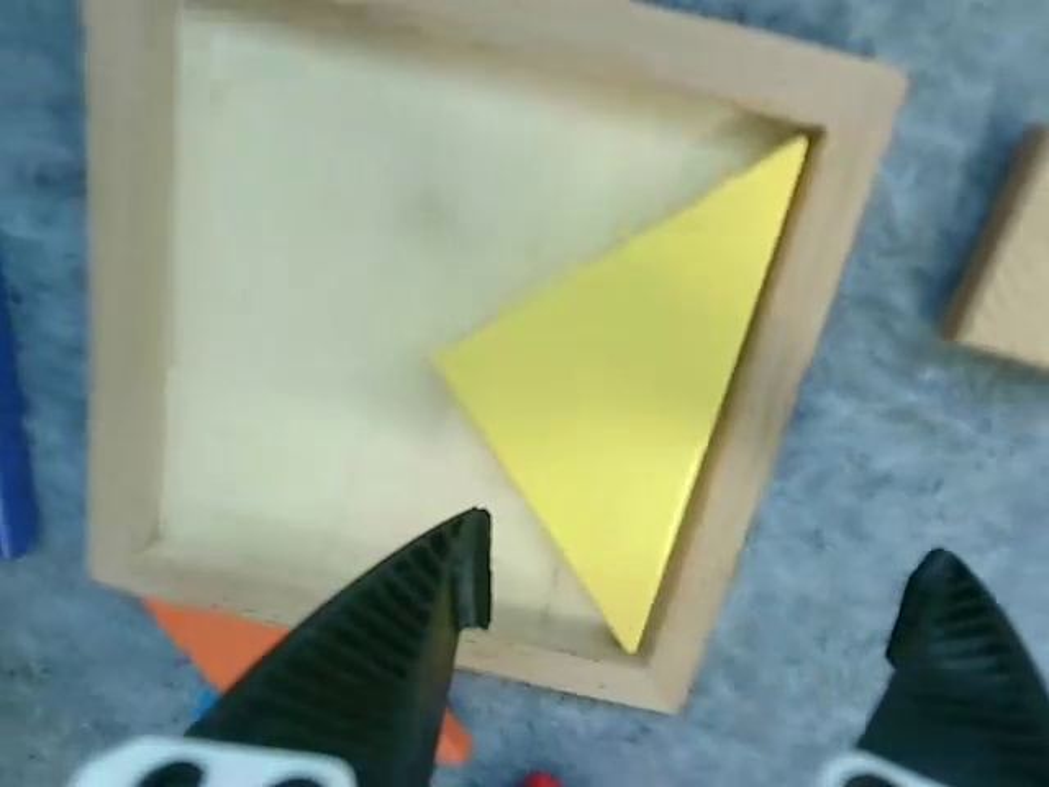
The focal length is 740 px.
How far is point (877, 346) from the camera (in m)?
0.133
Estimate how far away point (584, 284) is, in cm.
12.2
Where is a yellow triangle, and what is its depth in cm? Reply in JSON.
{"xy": [595, 386], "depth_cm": 12.7}
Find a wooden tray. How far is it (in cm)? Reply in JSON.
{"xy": [330, 181], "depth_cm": 12.6}
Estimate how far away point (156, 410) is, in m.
0.139
